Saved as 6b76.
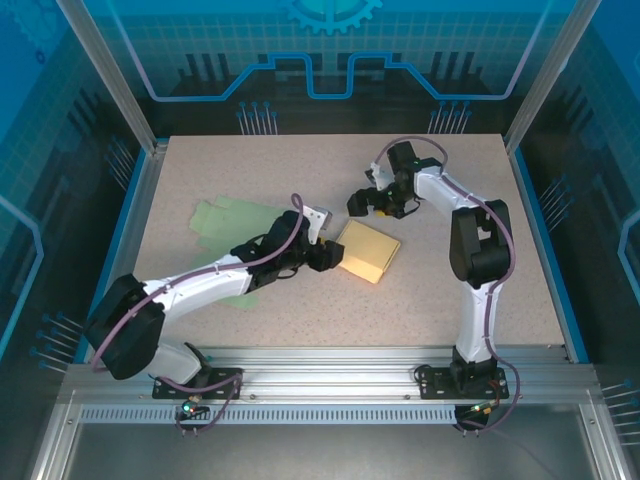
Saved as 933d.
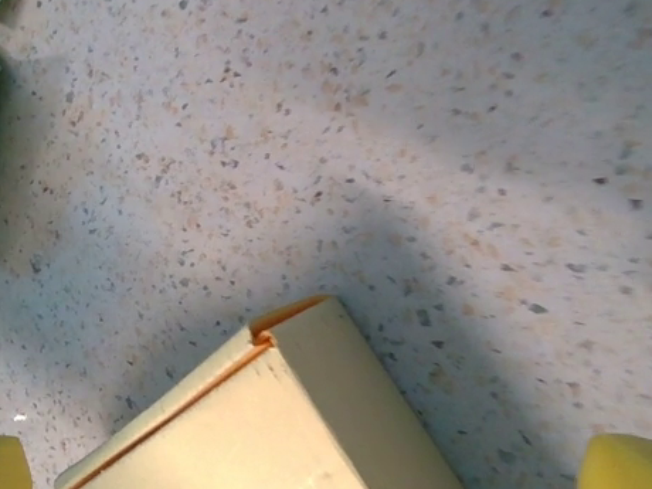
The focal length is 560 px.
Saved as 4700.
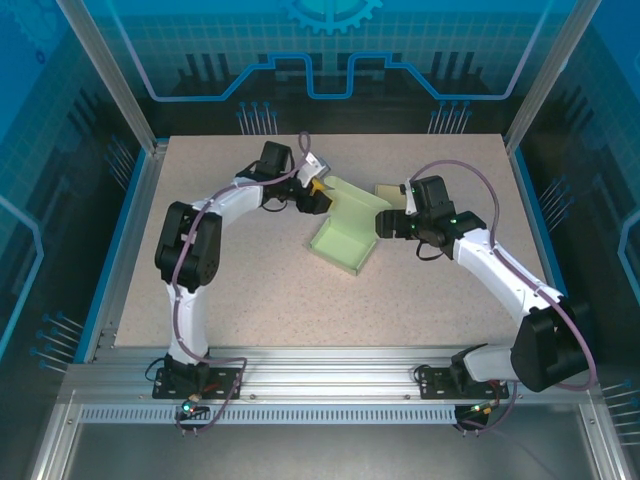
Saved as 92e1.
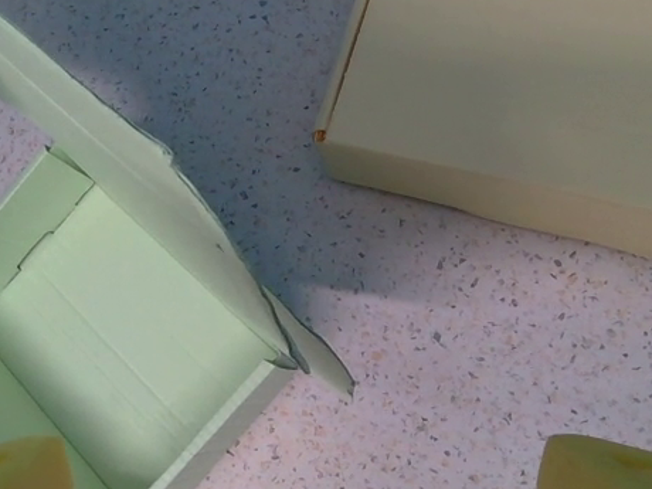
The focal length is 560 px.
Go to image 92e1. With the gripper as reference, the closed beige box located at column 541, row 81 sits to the right.
